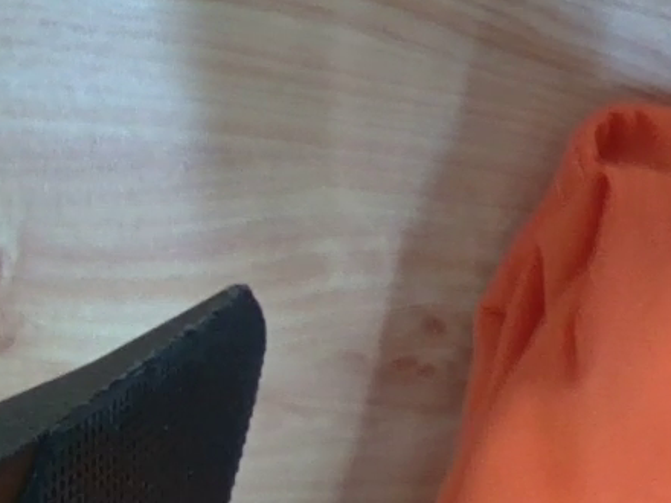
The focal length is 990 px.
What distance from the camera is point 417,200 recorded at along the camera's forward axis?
0.208 m

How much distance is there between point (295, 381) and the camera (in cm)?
22.7

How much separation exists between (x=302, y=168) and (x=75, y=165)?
0.140ft

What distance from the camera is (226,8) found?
19.1cm

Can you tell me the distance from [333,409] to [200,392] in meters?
0.103

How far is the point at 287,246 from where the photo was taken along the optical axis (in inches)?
8.36

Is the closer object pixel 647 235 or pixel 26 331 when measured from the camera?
pixel 647 235

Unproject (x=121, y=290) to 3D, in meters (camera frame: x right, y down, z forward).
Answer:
(-0.042, 0.008, 0.216)

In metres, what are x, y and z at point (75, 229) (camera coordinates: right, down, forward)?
(-0.049, -0.005, 0.210)

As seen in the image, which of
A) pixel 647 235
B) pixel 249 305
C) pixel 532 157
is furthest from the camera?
pixel 532 157

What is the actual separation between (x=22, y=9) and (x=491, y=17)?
0.281 ft

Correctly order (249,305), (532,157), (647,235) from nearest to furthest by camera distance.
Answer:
(249,305) < (647,235) < (532,157)

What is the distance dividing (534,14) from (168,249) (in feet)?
0.288

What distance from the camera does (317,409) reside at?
0.756ft

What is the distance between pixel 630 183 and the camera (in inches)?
7.25

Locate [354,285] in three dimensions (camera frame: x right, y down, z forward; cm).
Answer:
(0.5, 0.7, 21.7)

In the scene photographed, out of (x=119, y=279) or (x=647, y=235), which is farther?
(x=119, y=279)

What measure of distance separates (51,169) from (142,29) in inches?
1.32

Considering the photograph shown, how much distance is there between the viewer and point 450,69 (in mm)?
196

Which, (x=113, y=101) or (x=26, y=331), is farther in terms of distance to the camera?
(x=26, y=331)

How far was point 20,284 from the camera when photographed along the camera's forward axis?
0.215 m

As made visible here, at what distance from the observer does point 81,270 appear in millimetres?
214

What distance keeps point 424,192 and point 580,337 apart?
45 millimetres
